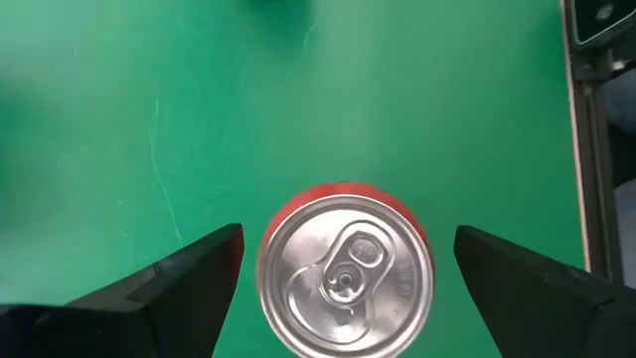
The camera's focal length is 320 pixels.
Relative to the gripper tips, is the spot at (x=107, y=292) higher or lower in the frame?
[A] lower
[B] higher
A

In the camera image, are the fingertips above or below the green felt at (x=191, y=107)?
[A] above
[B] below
B

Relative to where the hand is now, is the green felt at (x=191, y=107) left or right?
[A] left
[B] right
A

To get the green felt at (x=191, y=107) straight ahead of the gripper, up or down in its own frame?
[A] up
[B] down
A

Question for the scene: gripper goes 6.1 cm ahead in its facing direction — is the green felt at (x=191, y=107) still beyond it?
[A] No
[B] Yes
B

